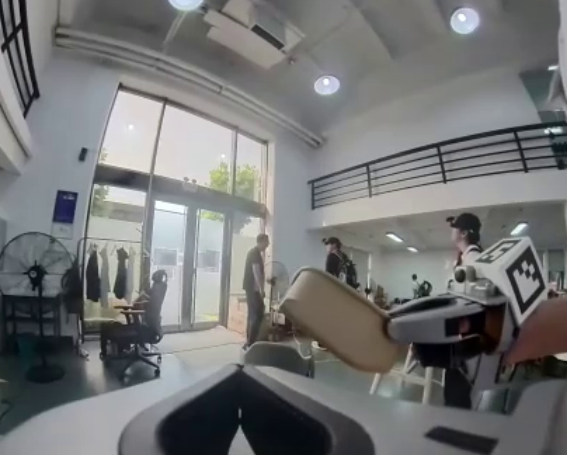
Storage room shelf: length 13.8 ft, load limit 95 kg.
Camera-to-point at (341, 319) range? Answer in meters. Answer: Roughly 0.22 meters
Which is nearest the camera out of the surface at (277, 202) and the surface at (44, 316)? Answer: The surface at (44, 316)
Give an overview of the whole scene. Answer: This is a tall indoor space with white walls, large glass doors and windows, and an upper level with a black railing. Several people are standing in the room, along with an office chair, a large fan and a rack of hanging clothes. In the foreground are dark gripper jaws and a device carrying a black-and-white square marker.
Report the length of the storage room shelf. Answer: The storage room shelf is 13.8 ft long.
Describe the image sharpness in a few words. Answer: Somewhat soft and slightly blurry.
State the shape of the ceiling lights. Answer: The ceiling lights are round.
